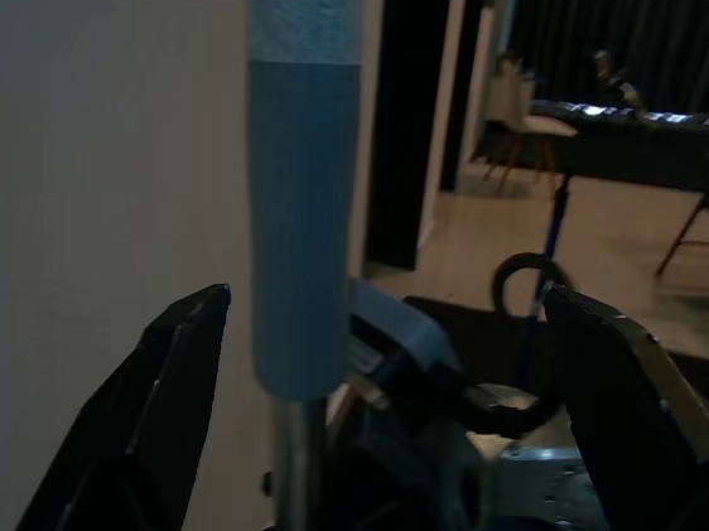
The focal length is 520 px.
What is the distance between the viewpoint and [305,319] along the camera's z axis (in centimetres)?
10.0

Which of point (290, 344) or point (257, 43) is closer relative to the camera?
point (257, 43)

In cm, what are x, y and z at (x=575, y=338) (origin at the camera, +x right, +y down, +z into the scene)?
(4.2, 1.4, 9.6)

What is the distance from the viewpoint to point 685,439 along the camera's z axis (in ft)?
0.215

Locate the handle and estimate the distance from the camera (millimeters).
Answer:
[304,204], 91 millimeters

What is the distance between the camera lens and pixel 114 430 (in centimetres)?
6.7

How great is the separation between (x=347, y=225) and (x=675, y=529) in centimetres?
6.8

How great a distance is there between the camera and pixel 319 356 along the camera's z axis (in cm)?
10.4

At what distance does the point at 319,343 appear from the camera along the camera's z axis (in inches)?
4.07

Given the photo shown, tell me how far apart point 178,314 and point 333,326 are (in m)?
0.031

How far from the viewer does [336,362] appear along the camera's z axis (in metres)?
0.108

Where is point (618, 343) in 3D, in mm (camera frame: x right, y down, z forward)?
(42, 13, 82)

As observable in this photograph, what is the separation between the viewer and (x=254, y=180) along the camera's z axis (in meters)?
0.093

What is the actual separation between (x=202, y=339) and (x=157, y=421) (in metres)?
0.020

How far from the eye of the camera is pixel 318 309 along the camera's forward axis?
3.95 inches

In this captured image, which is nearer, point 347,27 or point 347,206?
point 347,27

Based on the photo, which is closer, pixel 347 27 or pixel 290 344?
pixel 347 27
